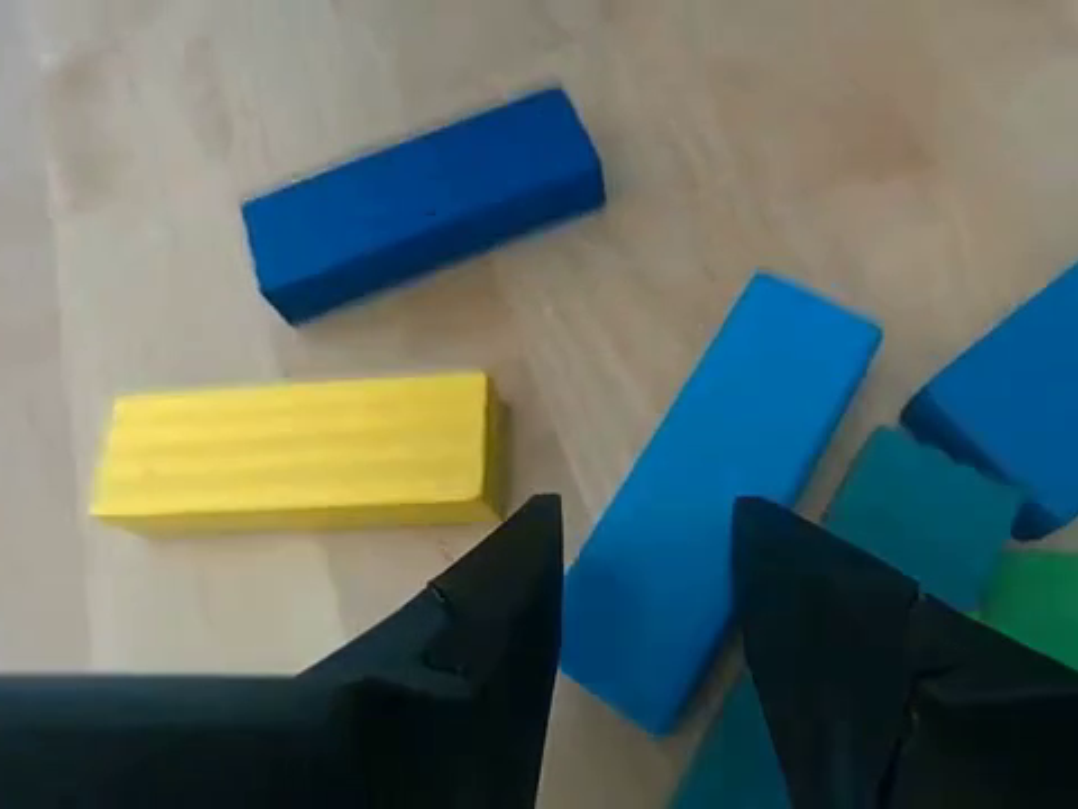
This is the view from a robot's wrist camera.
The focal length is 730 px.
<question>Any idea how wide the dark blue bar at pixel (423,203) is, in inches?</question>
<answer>1.0 inches</answer>
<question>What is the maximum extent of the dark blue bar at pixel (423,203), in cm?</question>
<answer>7.0 centimetres</answer>
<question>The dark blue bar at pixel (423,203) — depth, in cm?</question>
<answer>14.2 centimetres</answer>
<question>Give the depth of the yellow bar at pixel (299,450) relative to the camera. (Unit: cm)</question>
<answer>12.6 centimetres</answer>
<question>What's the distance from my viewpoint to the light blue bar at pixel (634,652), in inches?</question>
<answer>4.2 inches</answer>
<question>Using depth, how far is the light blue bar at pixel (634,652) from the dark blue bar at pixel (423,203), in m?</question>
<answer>0.092 metres</answer>
